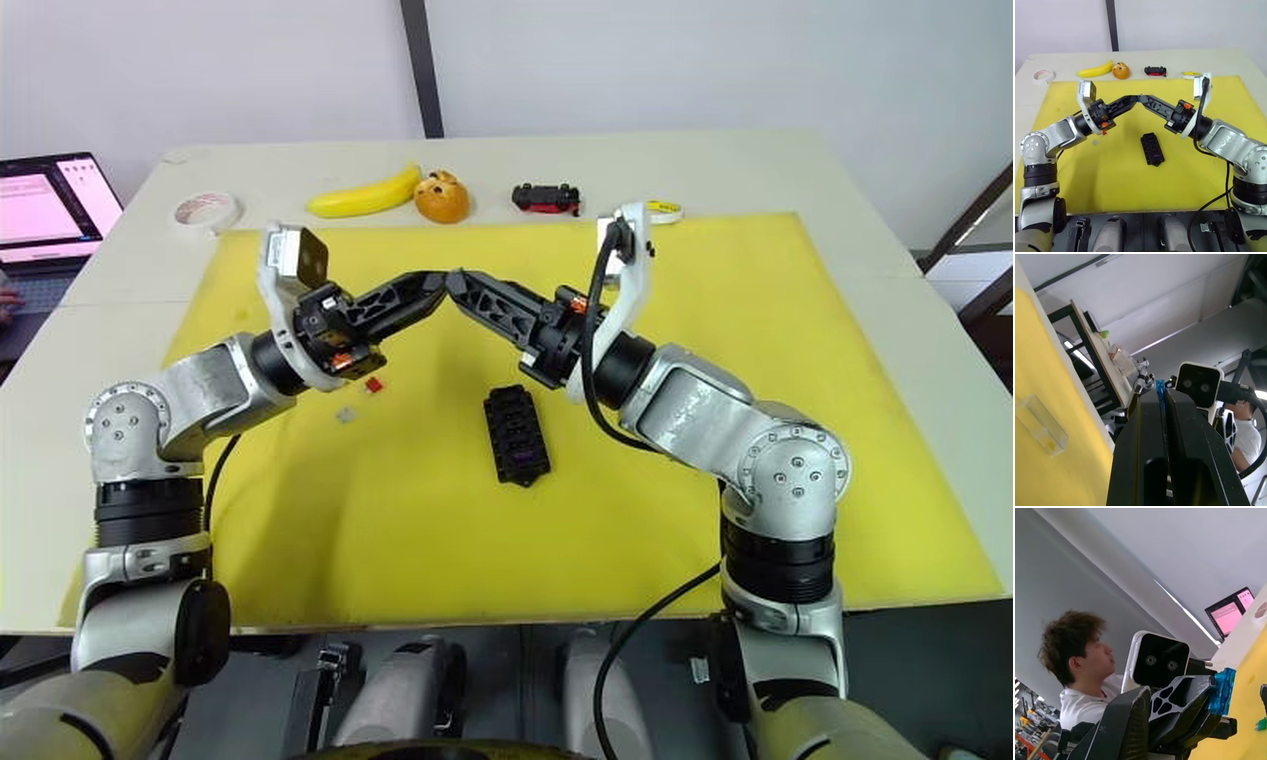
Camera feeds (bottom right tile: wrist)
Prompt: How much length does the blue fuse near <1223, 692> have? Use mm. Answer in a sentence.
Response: It's 20 mm long.

